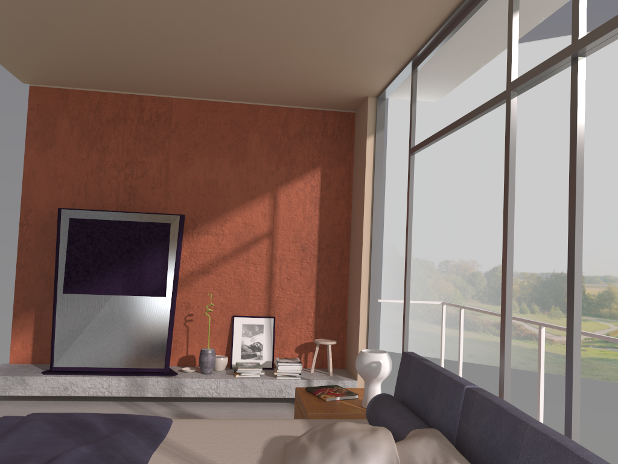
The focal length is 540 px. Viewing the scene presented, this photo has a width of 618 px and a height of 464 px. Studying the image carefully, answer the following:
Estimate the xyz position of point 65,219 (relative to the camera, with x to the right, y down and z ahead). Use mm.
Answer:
(-2370, -120, 5208)

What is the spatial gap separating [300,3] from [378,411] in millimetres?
2620

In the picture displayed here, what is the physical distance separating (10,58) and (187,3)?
7.32ft

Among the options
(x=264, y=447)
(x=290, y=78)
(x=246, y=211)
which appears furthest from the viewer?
(x=246, y=211)

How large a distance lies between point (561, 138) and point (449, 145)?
427cm

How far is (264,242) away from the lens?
5.86 m

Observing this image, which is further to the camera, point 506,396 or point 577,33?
point 506,396

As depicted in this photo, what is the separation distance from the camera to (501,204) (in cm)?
2110

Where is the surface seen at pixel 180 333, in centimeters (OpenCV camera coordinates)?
(-137, 108, 569)

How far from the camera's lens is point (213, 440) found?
101 inches

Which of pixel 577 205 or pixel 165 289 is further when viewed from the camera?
pixel 165 289

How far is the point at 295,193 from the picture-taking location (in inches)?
234

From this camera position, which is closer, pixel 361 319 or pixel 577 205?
pixel 577 205

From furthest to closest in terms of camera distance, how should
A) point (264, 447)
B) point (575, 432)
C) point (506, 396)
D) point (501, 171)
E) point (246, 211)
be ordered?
point (501, 171)
point (246, 211)
point (506, 396)
point (264, 447)
point (575, 432)

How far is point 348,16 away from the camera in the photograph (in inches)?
147

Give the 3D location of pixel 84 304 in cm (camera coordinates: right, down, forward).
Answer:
(-216, 69, 514)

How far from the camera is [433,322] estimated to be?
22.2m

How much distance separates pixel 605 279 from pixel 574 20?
63.5 feet

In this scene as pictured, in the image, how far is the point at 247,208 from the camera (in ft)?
19.2

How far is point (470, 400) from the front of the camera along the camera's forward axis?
7.04 ft

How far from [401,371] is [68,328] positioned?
3526 millimetres

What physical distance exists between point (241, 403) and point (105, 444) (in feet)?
10.1

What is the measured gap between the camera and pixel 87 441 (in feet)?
7.81
